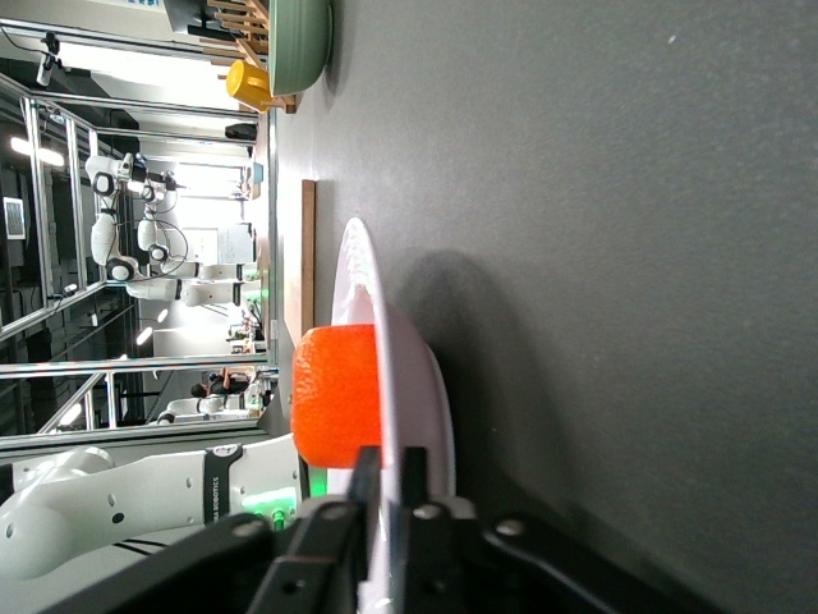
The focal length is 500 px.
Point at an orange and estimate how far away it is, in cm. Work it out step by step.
Location: (336, 402)
Edges: (336, 326), (336, 467)
Size in pixels = 467 − 326 = 141 px
Real size ≈ 5.7 cm
Distance = focal length × real size / size in pixels = 500 × 5.7 / 141 = 20.2 cm
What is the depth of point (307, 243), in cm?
63.0
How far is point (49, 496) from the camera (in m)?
0.639
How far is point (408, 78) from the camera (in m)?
0.266
